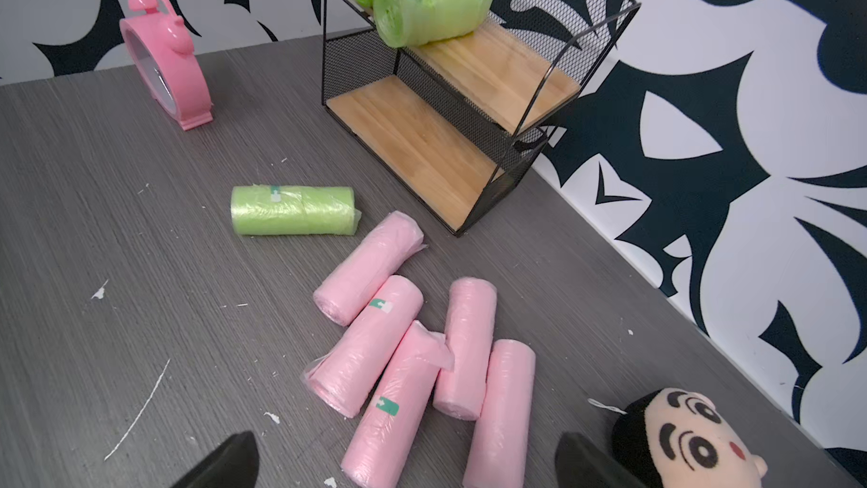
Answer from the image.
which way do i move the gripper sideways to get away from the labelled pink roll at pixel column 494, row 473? Left
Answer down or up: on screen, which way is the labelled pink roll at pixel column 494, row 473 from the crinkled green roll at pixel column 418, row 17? Down
